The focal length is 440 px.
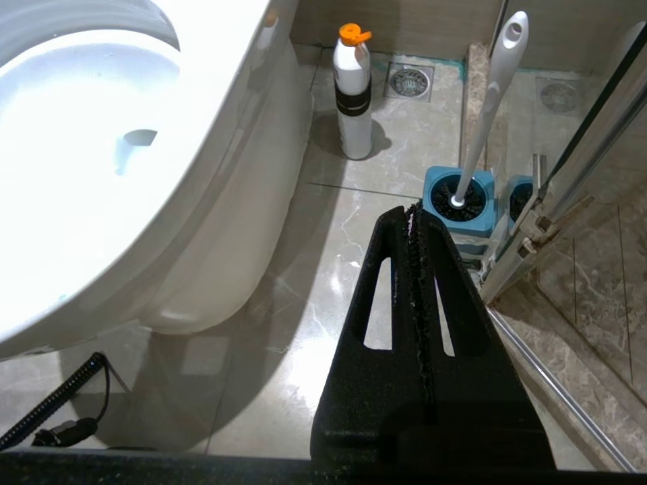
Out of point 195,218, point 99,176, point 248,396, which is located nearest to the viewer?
point 195,218

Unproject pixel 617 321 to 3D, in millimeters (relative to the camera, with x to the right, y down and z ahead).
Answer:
(462, 125, 637)

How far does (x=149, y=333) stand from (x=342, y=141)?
0.470 metres

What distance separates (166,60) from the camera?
0.540m

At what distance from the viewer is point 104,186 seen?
597mm

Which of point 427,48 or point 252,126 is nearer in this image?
point 252,126

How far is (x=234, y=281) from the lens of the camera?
67.1 cm

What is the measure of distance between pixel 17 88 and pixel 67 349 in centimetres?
41.1

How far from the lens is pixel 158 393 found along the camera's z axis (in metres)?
0.695

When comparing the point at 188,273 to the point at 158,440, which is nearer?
the point at 188,273

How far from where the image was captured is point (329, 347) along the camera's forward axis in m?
0.689

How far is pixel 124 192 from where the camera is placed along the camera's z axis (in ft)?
1.220

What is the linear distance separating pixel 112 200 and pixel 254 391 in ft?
1.358

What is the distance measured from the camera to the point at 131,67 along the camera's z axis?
1.858 ft

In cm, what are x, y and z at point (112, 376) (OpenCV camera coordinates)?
(-33.4, 21.4, 71.4)

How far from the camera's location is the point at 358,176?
81.3cm

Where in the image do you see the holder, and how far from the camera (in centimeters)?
(461, 201), 59.1 centimeters

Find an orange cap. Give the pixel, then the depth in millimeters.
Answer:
(351, 34), 592 millimeters

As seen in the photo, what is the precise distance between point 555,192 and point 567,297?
1.216 feet
